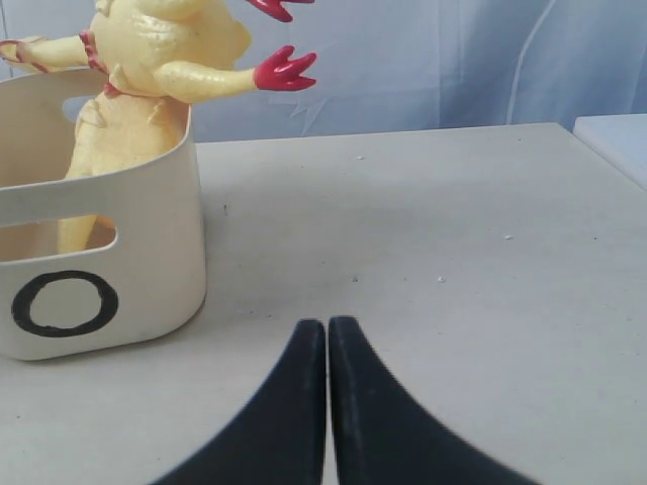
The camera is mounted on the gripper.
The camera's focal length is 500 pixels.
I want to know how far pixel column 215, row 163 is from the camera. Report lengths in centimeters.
About 63.8 centimeters

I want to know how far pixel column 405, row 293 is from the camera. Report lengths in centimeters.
About 42.4 centimeters

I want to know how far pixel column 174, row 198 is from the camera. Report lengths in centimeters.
About 33.4 centimeters

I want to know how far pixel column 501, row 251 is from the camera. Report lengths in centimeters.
About 47.2 centimeters

